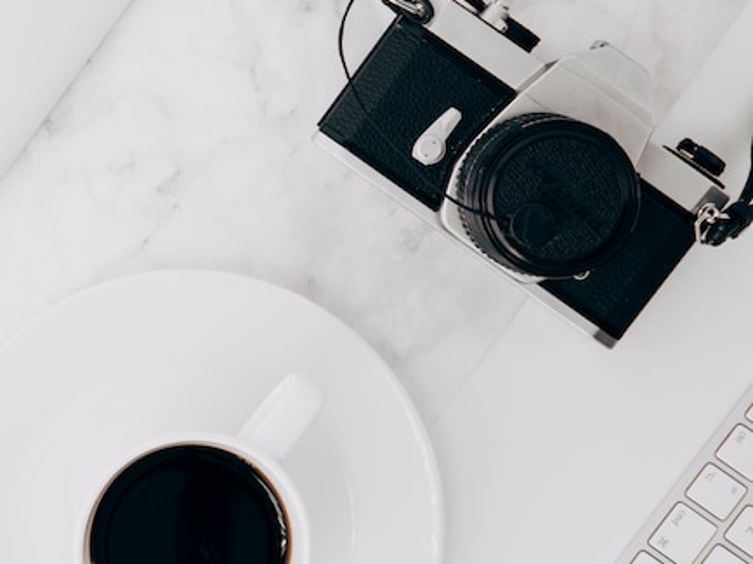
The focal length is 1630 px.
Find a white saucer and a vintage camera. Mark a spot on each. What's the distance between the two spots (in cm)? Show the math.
White saucer: at (141, 396), depth ≈ 63.5 cm
Vintage camera: at (528, 155), depth ≈ 56.0 cm
Gap in the image plane ≈ 16.0 cm
Depth gap = 63.5 − 56.0 = 7.5 cm
Distance = √(gap in the image plane² + depth gap²) = √(16.0² + 7.5²) = 17.7 cm
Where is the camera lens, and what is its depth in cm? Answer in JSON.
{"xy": [547, 195], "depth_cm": 56.0}
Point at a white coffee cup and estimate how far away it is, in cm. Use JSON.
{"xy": [200, 538], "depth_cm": 63.1}
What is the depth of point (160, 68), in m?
0.656
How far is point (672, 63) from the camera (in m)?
0.641
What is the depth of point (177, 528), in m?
0.630
